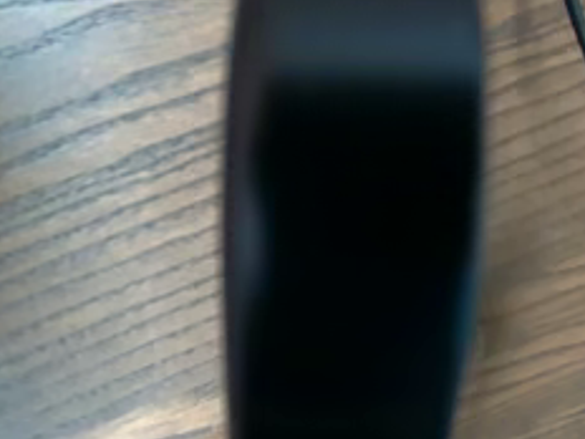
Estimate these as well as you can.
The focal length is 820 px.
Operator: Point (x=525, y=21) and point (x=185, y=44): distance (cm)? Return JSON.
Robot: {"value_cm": 13.2}
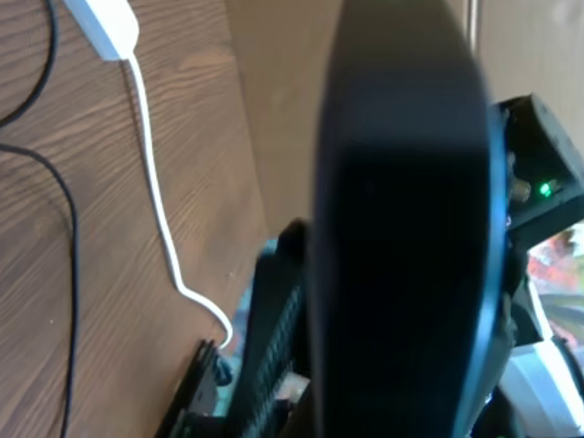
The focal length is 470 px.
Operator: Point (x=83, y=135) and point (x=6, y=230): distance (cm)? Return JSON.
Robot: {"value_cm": 12.7}
